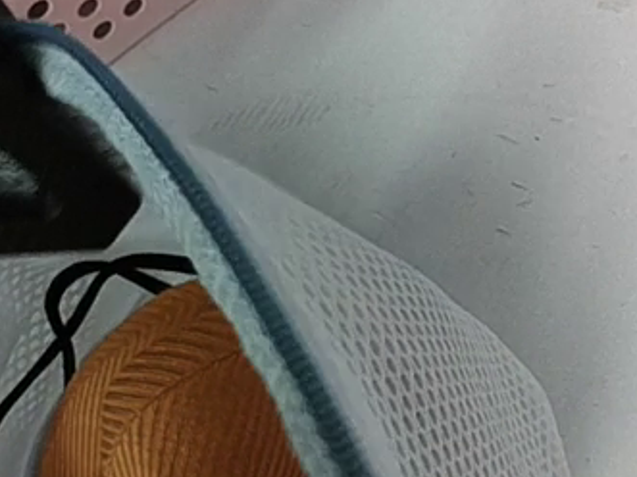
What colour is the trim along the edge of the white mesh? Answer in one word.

Blue

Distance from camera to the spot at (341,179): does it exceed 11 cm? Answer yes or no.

yes

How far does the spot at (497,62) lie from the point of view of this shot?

24.3 cm

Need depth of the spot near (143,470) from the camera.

9.5 cm

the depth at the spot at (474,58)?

24.4 cm

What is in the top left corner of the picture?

A pink panel with holes

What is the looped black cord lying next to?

The black cord is next to a rounded orange-brown fabric item.

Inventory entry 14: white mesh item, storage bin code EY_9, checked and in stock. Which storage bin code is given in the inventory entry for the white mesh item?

EY_9

